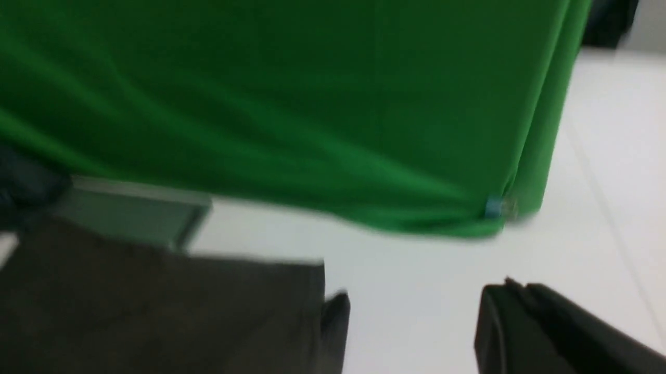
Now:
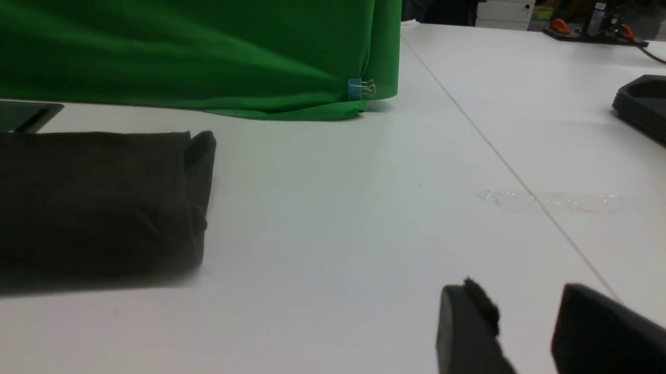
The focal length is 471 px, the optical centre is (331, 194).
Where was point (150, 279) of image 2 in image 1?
out of view
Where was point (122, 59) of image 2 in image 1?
[271, 169]
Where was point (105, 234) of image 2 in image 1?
out of view
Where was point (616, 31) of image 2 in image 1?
out of view
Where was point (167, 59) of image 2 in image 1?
[311, 171]
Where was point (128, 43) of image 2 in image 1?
[278, 156]
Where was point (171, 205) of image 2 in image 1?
out of view
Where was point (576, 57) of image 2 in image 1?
out of view
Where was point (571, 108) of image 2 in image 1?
out of view
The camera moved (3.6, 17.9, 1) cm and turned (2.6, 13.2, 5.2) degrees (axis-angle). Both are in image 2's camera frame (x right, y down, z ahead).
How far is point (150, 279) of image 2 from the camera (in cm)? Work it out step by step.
Same point in image 1: out of view, so can't triangulate
Estimated depth ≈ 33.2 cm
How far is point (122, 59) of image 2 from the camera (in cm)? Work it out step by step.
Same point in image 1: (271, 169)
Lens distortion: small
Without the rotation = (271, 169) rotated by (-2.6, -13.2, -5.2) degrees = (154, 201)
Disparity in y = 201 − 59 = 142 px
Pixels from centre = 201 − 194 = 7 px
Depth = (focal length × move down − pixels from centre × move ahead) / disparity = (471 × 17.9 − 7 × 1) / 142 = (8430.9 − 7) / 142 = 8423.9 / 142 = 59.3 cm
